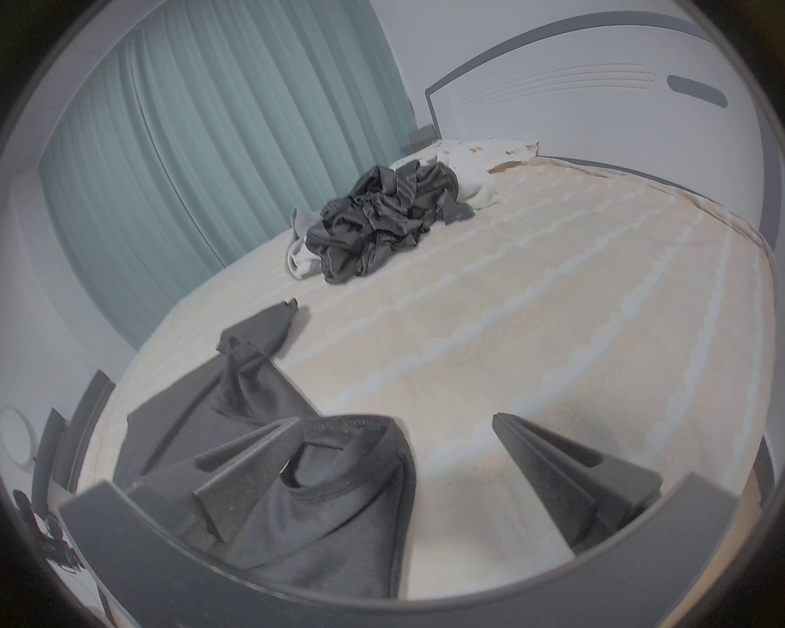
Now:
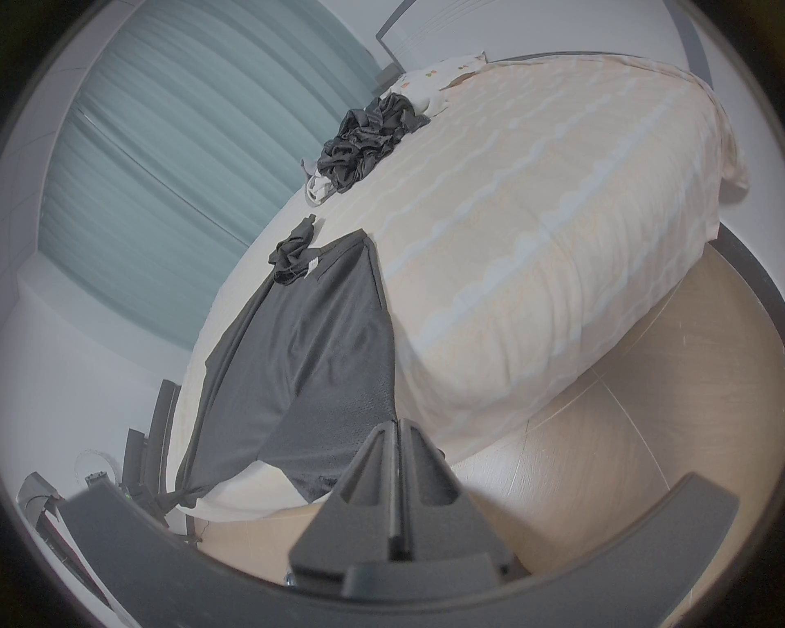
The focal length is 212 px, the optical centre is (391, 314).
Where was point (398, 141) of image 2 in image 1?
[425, 230]
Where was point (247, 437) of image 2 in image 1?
out of view
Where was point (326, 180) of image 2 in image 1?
[315, 257]
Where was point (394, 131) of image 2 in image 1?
[424, 213]
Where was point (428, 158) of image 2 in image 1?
[485, 311]
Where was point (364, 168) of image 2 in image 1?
[372, 260]
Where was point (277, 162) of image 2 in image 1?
[281, 187]
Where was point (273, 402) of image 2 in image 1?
out of view
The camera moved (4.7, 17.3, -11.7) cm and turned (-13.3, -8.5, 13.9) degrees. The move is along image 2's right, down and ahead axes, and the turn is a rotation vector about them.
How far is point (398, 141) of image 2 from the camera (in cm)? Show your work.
Same point in image 1: (425, 230)
Lens distortion: too large to triangulate
Estimated depth ≈ 41.9 cm
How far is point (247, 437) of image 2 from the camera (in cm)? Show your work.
Same point in image 1: out of view, so can't triangulate
Estimated depth ≈ 20.3 cm
